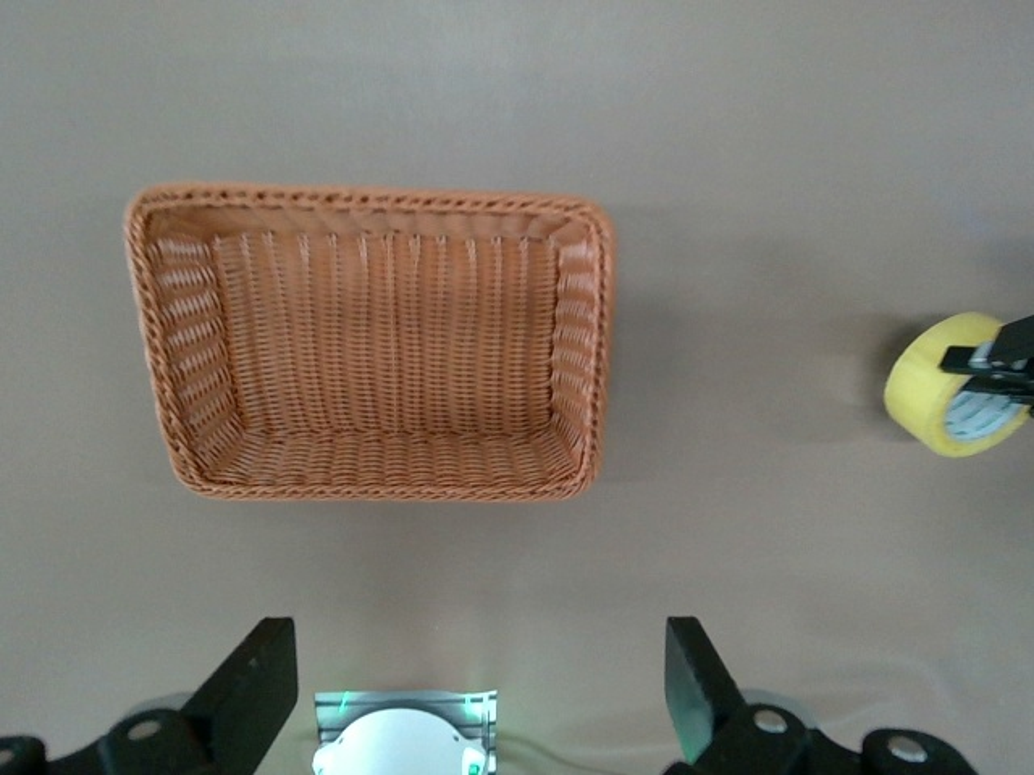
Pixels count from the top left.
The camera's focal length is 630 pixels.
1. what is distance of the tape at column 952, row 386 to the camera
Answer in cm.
Estimated at 48.1 centimeters.
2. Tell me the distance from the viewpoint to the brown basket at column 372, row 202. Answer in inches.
It's 16.7 inches away.
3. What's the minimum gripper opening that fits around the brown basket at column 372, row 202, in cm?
Around 23.6 centimeters, I'd say.
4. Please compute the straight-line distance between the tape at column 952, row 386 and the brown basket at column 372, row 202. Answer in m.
approx 0.456 meters
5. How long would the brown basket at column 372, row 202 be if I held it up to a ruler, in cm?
It comes to about 33.6 centimeters.
